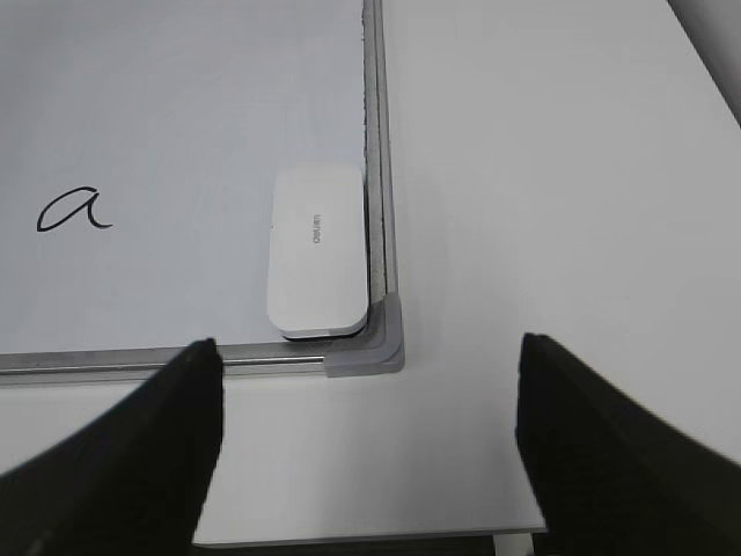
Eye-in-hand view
Operator check: the white plastic rounded-rectangle eraser at x=317, y=277 left or right of TCP?
left
depth from camera for the white plastic rounded-rectangle eraser at x=317, y=277
[cm] Roughly is fine. Digits only.
34
